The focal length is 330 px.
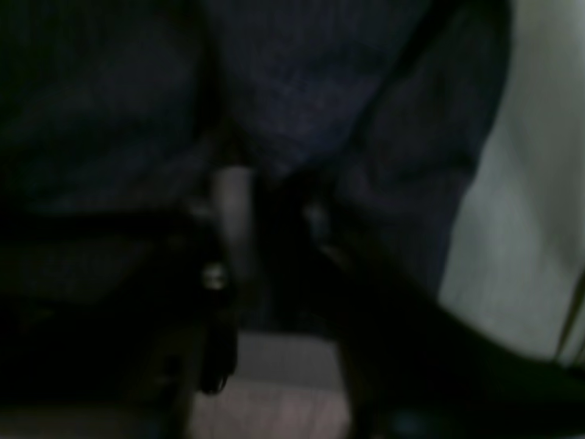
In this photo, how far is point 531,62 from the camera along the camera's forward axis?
13.2 cm

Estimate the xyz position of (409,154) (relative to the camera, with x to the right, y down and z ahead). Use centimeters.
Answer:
(3.9, -2.2, 11.4)

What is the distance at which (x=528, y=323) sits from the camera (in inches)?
5.60

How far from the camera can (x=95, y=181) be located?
0.400 ft

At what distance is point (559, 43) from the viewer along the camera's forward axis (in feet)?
0.430

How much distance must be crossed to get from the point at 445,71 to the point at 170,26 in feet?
0.314

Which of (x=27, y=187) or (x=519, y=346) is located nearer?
(x=27, y=187)

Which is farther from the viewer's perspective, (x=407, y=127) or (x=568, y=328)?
(x=568, y=328)

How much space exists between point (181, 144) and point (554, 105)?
0.142 m

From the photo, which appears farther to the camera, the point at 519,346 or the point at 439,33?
the point at 519,346

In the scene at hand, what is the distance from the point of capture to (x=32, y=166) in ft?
0.393

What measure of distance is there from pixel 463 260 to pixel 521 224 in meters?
0.026

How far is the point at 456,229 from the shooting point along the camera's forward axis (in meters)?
0.139

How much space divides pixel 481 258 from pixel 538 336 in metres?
0.041

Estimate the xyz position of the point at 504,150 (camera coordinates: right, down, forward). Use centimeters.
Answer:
(8.3, -2.7, 13.5)

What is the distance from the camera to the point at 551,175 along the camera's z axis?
0.136 metres

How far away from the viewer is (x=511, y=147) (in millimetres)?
135

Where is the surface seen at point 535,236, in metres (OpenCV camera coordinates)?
(0.096, 0.007, 0.139)

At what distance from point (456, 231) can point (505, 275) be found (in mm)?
27

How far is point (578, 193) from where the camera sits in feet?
0.447
